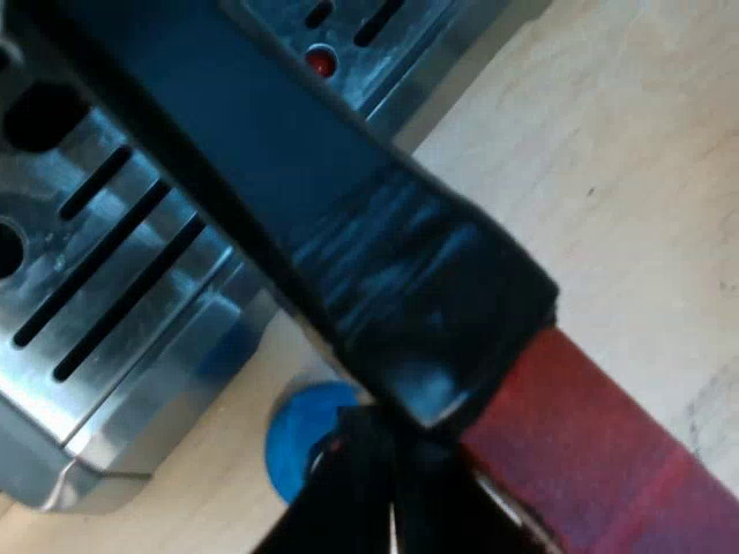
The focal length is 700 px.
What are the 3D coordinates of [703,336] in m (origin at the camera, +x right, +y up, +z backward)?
(0.140, -0.018, -0.303)

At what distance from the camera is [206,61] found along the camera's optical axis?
0.091 metres

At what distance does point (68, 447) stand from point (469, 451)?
16.6 cm

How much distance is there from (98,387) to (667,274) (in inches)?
9.10

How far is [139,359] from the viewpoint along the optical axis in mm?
217

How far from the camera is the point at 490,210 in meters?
0.296

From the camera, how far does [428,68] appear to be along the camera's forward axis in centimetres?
25.9

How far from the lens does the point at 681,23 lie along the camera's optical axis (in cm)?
31.9

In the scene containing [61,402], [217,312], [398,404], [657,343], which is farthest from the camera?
[657,343]

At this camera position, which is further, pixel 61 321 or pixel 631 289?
pixel 631 289

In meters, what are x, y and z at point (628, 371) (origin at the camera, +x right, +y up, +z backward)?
(0.105, -0.032, -0.296)

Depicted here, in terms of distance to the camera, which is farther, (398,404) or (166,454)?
(166,454)

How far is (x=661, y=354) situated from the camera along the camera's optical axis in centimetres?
29.9

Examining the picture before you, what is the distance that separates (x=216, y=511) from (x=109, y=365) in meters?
0.083

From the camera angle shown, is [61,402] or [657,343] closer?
[61,402]

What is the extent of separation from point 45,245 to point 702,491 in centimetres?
19.3

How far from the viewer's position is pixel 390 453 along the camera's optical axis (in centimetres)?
9.6

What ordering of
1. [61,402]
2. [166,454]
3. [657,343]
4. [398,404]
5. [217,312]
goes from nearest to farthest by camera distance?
[398,404], [61,402], [217,312], [166,454], [657,343]

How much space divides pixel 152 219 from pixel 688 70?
0.243 m

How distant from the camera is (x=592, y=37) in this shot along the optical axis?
0.312 metres

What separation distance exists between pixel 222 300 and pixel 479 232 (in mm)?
157

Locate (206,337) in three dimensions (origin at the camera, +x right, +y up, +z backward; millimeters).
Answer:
(-58, -14, -235)

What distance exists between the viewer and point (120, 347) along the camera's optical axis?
0.215 m
